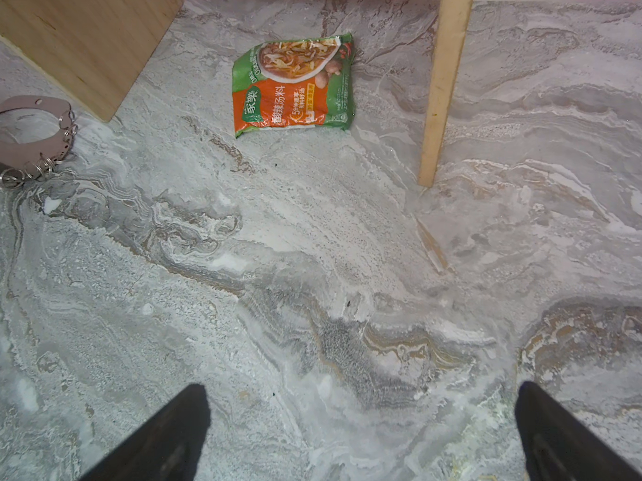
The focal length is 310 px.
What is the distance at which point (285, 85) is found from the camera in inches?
13.55

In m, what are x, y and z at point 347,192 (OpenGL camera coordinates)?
(0.028, 0.044, -0.305)

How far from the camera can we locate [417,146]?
0.999 ft

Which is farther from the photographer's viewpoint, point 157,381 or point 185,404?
point 157,381

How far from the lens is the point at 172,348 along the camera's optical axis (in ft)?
0.967

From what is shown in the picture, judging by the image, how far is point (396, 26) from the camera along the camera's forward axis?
1.184 ft

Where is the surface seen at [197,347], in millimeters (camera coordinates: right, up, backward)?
(-103, -85, -290)

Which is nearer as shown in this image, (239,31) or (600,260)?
(600,260)

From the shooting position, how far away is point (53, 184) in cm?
38.8

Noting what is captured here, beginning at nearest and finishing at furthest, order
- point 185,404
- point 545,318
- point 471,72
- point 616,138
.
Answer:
point 185,404 < point 545,318 < point 616,138 < point 471,72

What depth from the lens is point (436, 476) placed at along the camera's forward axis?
0.725 feet

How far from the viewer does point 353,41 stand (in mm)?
356

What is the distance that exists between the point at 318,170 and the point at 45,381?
29.6cm

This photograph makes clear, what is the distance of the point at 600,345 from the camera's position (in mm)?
219

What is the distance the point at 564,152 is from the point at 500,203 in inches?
3.21

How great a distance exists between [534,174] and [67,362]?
45.1cm

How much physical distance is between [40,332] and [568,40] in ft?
1.968

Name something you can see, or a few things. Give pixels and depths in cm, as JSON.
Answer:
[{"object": "soup packet", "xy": [293, 86], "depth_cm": 34.2}]
